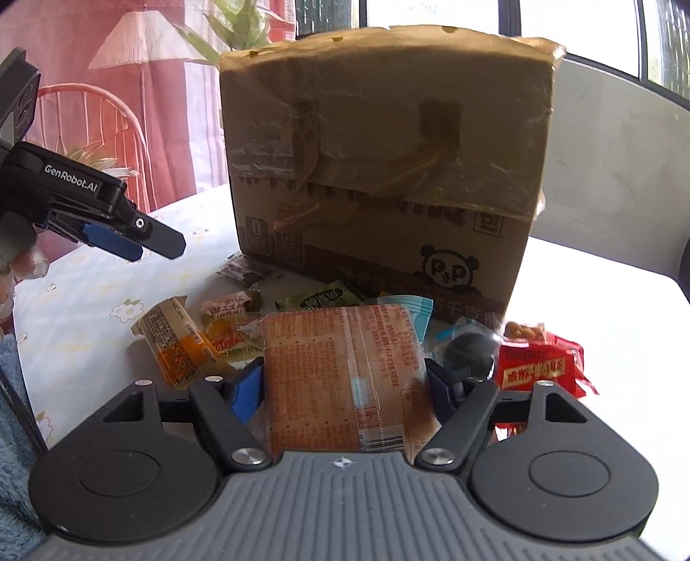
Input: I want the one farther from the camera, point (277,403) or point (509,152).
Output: point (509,152)
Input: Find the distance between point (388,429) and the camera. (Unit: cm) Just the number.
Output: 10.7
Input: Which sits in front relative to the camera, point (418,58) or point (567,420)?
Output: point (567,420)
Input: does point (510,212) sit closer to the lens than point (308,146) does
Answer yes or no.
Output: Yes.
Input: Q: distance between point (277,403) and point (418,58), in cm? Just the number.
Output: 21.0
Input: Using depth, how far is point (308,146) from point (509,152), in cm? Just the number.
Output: 15.4
